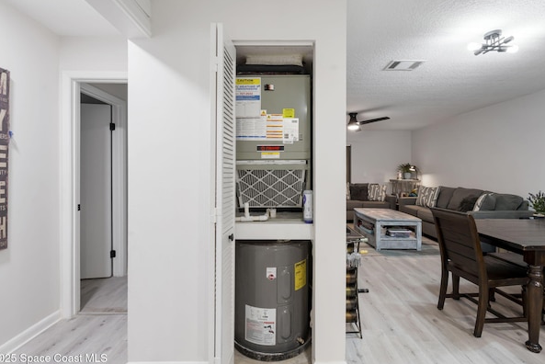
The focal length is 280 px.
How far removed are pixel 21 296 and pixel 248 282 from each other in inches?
66.5

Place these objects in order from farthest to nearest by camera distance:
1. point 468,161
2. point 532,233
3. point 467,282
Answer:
point 468,161 → point 467,282 → point 532,233

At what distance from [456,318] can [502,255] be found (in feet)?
2.34

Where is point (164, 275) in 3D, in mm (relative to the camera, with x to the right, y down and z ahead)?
(-657, 566, 1731)

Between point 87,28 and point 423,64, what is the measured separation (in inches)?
131

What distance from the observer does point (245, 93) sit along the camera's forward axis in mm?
1812

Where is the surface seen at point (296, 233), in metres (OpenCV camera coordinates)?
(0.15, 0.32, 1.77)

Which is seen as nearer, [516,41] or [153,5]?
[153,5]

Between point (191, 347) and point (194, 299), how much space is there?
0.97ft

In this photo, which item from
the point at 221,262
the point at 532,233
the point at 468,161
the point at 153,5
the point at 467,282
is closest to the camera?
the point at 221,262

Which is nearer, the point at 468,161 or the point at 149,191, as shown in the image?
the point at 149,191

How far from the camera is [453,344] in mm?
2050

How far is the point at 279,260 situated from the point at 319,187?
1.73 ft

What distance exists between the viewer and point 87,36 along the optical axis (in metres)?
2.39

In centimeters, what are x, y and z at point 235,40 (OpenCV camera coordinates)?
(-22, -84, 168)

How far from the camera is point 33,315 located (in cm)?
218

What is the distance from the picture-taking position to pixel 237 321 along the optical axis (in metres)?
1.87

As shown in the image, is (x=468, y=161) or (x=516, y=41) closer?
(x=516, y=41)

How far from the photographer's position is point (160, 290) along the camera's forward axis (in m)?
1.73

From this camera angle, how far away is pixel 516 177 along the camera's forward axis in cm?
457

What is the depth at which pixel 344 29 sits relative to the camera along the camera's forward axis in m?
1.64

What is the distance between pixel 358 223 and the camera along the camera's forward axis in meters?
5.77

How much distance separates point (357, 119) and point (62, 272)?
18.2 feet
